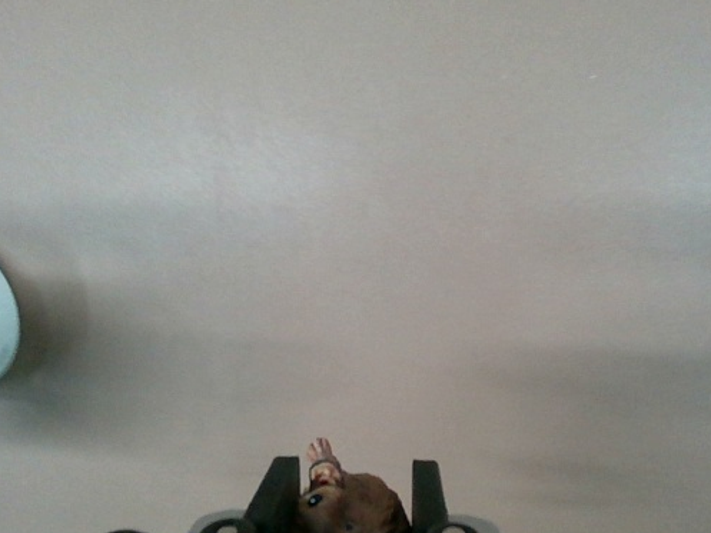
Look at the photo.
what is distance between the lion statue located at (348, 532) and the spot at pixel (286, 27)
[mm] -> 287 millimeters
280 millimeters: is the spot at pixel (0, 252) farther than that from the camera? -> yes
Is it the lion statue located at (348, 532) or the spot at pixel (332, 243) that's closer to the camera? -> the lion statue located at (348, 532)
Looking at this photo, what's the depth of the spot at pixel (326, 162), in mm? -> 338 millimeters
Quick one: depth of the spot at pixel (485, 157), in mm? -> 318 millimeters
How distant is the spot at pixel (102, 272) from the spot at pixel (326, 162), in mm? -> 171 millimeters
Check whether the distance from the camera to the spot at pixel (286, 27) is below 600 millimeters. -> yes
